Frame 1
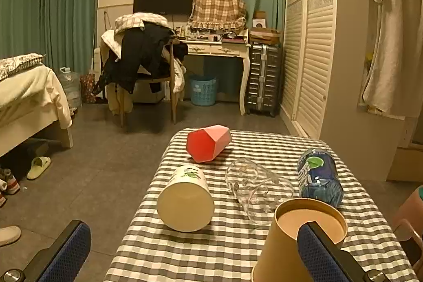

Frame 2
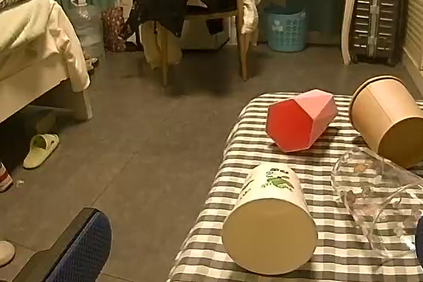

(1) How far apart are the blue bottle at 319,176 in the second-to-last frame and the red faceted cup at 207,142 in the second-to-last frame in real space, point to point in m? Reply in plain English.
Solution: I'd say 0.211 m.
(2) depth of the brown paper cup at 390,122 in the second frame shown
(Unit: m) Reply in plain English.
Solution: About 0.382 m.
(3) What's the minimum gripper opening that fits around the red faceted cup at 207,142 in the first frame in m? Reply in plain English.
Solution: 0.061 m
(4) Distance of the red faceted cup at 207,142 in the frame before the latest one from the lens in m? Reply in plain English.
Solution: Around 0.462 m.
